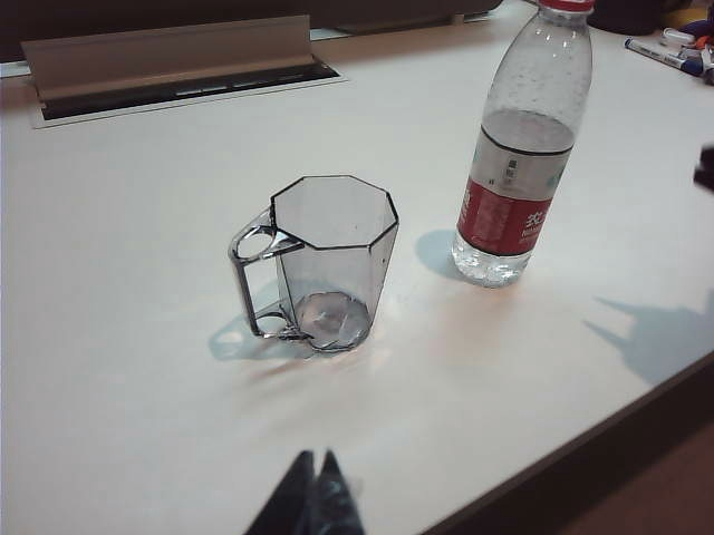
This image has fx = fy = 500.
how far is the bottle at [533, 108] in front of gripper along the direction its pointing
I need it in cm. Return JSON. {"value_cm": 26.3}
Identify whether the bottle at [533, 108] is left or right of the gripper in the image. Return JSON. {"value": "right"}
